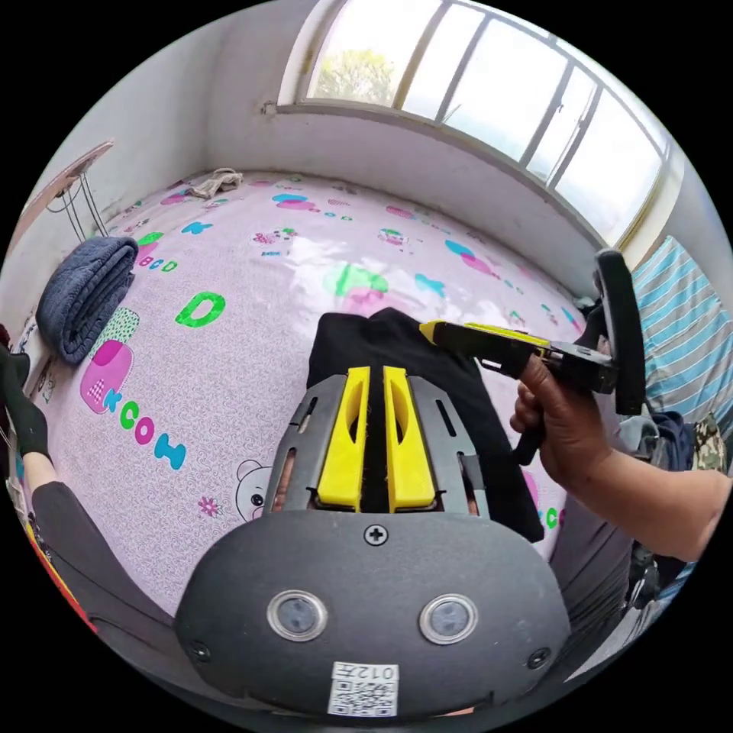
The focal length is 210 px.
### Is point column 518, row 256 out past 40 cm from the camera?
Yes

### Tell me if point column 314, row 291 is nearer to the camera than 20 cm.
No

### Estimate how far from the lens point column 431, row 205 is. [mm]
Roughly 976 mm

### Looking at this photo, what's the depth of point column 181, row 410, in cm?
Roughly 21.4 cm

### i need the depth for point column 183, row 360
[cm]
Roughly 24.8 cm

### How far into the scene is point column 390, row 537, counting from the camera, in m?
Roughly 0.043 m

